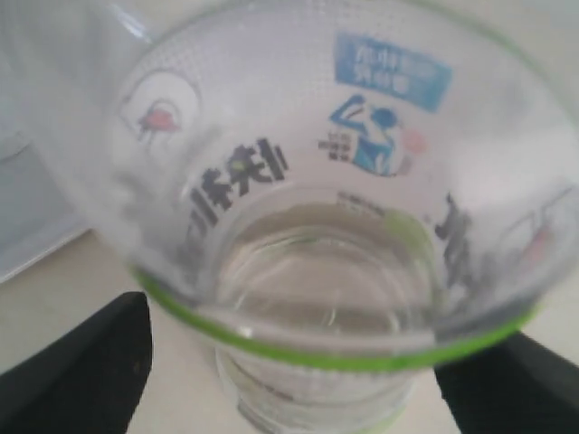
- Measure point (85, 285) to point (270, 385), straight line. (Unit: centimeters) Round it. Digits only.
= 10
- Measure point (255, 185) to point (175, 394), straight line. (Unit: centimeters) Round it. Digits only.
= 12
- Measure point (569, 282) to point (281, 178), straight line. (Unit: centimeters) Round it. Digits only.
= 15
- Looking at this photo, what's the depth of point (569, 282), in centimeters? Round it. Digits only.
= 21
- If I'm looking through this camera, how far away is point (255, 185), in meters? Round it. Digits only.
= 0.26
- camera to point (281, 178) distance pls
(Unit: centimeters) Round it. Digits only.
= 26
